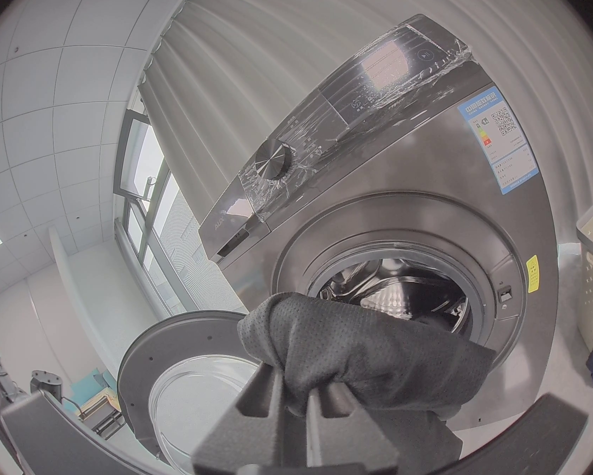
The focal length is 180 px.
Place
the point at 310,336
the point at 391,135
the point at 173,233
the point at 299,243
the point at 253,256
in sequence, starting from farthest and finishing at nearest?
1. the point at 173,233
2. the point at 253,256
3. the point at 299,243
4. the point at 391,135
5. the point at 310,336

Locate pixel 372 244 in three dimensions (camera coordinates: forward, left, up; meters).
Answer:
(0.241, -0.105, -0.009)

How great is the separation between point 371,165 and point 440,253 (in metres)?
0.142

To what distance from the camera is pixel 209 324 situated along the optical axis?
0.301 m

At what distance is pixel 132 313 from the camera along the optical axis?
236.2 cm

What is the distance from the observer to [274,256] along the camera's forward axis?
12.84 inches

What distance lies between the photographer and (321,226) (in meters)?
0.268

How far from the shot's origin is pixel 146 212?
2.226 metres

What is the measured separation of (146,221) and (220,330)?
9.314 ft

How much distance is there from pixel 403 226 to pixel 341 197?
0.088m

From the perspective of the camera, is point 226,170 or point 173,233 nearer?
point 226,170

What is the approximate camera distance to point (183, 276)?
2.179 m

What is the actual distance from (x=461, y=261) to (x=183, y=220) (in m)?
2.182

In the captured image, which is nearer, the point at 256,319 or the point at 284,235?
the point at 256,319

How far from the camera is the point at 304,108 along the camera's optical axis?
0.220 metres

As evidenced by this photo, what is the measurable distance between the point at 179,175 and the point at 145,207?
5.638 feet

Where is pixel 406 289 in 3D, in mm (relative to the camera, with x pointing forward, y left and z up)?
(517, -351, -159)

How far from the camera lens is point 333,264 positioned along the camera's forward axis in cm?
27.9

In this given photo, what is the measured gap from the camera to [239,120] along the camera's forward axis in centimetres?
83.1

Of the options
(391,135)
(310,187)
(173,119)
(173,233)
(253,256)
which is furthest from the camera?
(173,233)

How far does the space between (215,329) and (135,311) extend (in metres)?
3.617

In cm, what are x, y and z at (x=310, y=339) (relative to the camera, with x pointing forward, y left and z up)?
(7.2, -0.6, -4.3)
